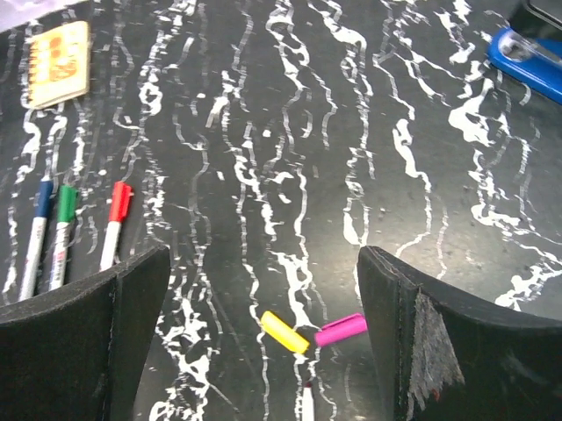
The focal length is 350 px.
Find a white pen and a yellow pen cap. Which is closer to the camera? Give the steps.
White pen: pixel (121, 190), depth ≈ 34.6 cm
Yellow pen cap: pixel (272, 324), depth ≈ 27.4 cm
Compare the depths: 27.4 < 34.6
Closer: yellow pen cap
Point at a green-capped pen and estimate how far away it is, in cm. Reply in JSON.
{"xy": [67, 199], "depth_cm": 36.5}
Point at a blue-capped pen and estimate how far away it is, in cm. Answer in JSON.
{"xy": [46, 188], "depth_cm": 37.8}
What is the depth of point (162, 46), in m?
0.39
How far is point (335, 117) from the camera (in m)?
0.31
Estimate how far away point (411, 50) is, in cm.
30.5
